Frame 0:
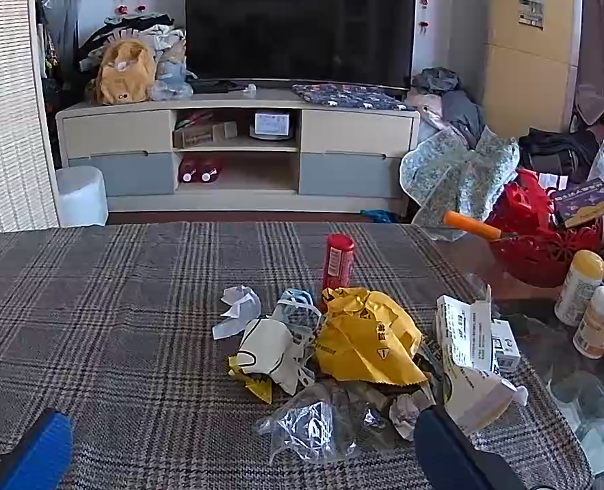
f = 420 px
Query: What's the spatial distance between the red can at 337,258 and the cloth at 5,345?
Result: 0.392 m
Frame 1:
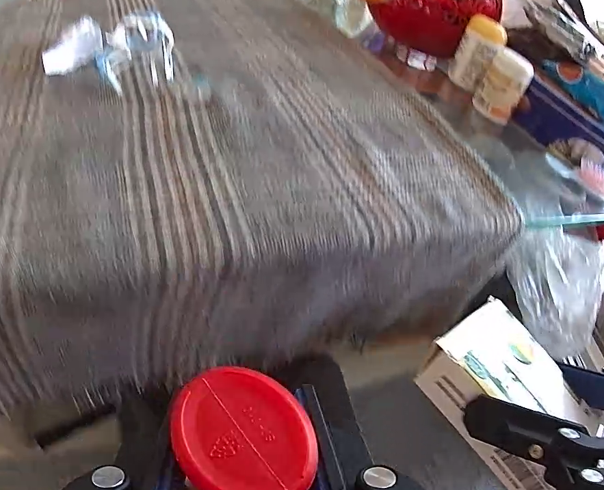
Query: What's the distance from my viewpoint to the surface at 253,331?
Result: 0.283 m
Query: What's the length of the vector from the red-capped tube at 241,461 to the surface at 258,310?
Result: 0.190 m
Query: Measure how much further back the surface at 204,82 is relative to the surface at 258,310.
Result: 0.072 m
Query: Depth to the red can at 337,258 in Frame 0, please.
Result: 0.461 m
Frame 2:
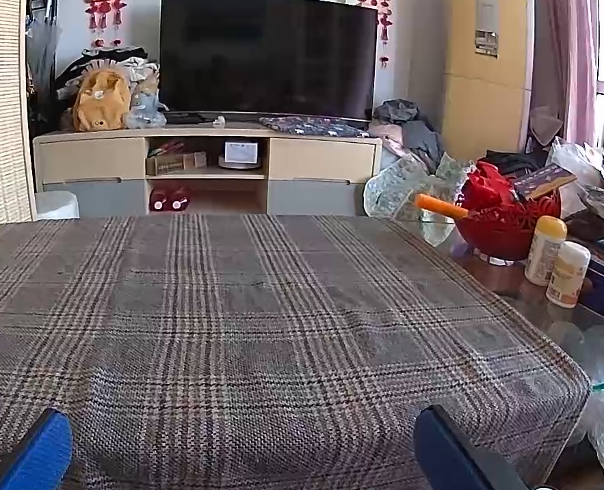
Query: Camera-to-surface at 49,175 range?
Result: 1.518 m
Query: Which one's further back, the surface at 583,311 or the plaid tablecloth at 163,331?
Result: the surface at 583,311
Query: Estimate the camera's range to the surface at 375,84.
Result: 2.226 m
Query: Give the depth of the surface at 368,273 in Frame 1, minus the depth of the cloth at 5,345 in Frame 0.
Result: -0.107 m
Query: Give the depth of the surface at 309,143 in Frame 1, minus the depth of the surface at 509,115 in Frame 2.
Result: -1.551 m
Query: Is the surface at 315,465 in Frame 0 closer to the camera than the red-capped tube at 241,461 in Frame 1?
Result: no
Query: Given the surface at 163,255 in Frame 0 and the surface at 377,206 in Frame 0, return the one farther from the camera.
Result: the surface at 377,206 in Frame 0
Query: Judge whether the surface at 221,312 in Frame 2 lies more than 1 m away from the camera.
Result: no
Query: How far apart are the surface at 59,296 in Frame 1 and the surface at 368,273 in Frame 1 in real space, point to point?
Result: 0.187 m
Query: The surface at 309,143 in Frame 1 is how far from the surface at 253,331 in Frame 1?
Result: 0.139 m
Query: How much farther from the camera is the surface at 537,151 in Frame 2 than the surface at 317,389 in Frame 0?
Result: 1.573 m
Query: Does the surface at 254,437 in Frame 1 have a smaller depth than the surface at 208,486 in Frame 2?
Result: yes
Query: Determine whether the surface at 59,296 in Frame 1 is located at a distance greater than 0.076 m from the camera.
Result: yes
